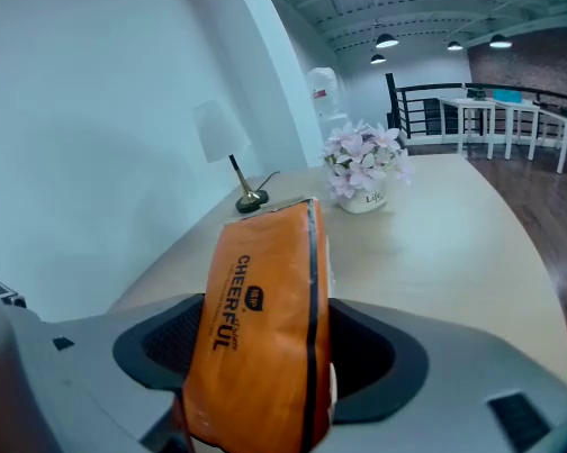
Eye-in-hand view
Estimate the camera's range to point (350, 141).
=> 30.0 centimetres
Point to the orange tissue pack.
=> (262, 323)
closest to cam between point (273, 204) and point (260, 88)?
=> point (273, 204)
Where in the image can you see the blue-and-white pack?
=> not in this picture
